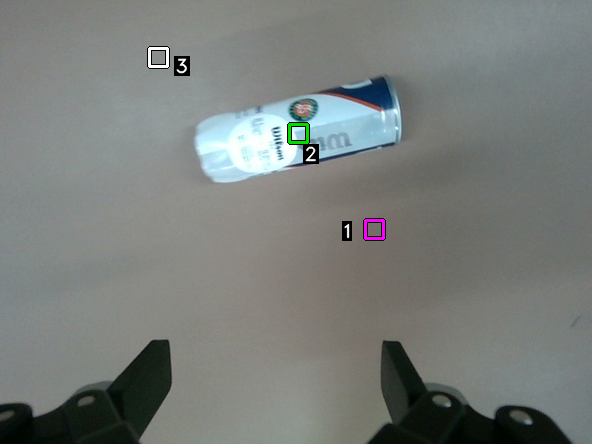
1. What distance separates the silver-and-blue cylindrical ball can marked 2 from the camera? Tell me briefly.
0.362 meters or so.
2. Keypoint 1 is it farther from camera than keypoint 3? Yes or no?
yes
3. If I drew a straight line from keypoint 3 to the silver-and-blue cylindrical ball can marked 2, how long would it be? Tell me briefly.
Roughly 0.193 meters in a straight line.
